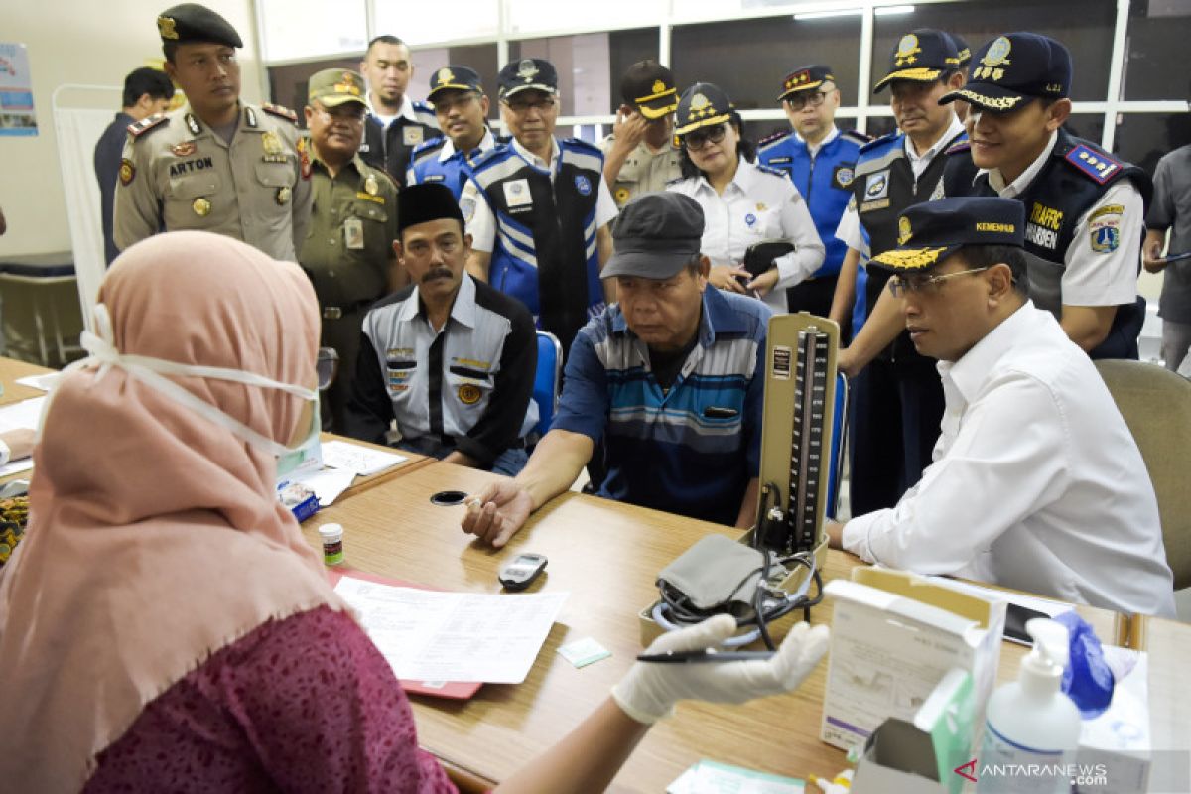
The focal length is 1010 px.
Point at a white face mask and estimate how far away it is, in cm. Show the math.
Location: (180, 394)
Edges: (82, 344), (316, 432)
Size in the image = sqrt((316 - 82)**2 + (432 - 344)**2) = 250 px
Real size ~ 21.5 cm
Distance = focal length * real size / size in the image = 1010 * 21.5 / 250 = 86.9 cm
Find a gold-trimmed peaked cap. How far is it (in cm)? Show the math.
Location: (953, 230)
Edges: (871, 258), (1024, 209)
Size in the image = sqrt((1024 - 871)**2 + (258 - 209)**2) = 161 px
Real size ~ 23.7 cm
Distance = focal length * real size / size in the image = 1010 * 23.7 / 161 = 148.7 cm
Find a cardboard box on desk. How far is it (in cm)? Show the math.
Location: (903, 649)
Edges: (824, 697), (1002, 601)
Size in the image = sqrt((1002 - 824)**2 + (697 - 601)**2) = 202 px
Real size ~ 18.6 cm
Distance = focal length * real size / size in the image = 1010 * 18.6 / 202 = 93.0 cm
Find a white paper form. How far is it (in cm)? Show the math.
Location: (454, 631)
Edges: (334, 591), (544, 640)
Size in the image = sqrt((544 - 334)**2 + (640 - 591)**2) = 216 px
Real size ~ 26.1 cm
Distance = focal length * real size / size in the image = 1010 * 26.1 / 216 = 122.0 cm
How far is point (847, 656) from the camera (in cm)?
96.3
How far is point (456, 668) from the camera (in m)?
1.146
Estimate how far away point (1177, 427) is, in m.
1.560
